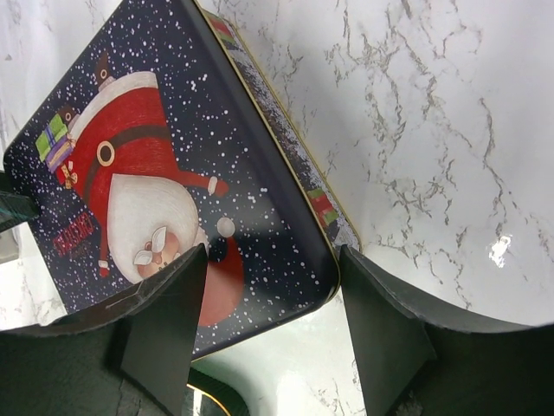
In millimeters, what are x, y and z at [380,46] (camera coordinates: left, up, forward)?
(-51, 79, 163)

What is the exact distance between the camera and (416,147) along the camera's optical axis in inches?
6.40

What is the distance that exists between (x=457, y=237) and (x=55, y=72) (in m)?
0.335

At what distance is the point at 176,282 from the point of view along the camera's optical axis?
10.6 cm

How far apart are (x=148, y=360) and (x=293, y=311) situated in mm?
67

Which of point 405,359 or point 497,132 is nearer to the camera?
point 405,359

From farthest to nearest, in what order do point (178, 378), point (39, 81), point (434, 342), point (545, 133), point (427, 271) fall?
point (39, 81) → point (427, 271) → point (545, 133) → point (178, 378) → point (434, 342)

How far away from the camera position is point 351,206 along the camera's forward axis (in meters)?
0.183

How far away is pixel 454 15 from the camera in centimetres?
14.7

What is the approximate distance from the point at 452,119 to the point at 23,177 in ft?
0.821

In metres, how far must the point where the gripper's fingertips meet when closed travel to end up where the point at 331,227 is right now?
0.030

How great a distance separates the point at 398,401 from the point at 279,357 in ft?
0.516

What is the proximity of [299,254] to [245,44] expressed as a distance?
0.133 meters

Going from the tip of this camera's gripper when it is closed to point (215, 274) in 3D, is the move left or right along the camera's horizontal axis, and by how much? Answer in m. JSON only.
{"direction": "left", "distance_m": 0.025}

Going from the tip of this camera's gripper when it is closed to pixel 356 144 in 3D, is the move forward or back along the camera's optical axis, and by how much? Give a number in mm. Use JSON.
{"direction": "forward", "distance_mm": 28}

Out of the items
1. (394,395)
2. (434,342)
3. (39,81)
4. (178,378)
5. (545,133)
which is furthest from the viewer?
(39,81)

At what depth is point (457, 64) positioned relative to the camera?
149 mm

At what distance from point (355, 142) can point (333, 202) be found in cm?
3.3

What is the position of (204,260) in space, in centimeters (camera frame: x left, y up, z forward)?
(3.0, -2.2, 14.5)

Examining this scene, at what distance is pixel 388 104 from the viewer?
0.544ft

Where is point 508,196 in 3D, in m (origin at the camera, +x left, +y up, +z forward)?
(-0.103, 0.006, 0.148)

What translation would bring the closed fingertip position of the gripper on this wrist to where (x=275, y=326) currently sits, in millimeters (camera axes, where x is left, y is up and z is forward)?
(-2, -29, -5)

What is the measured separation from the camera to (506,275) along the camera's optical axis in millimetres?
153

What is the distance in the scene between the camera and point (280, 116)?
0.168m

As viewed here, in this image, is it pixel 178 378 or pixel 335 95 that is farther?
pixel 335 95

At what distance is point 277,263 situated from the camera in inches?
5.43

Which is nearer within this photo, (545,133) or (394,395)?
(394,395)
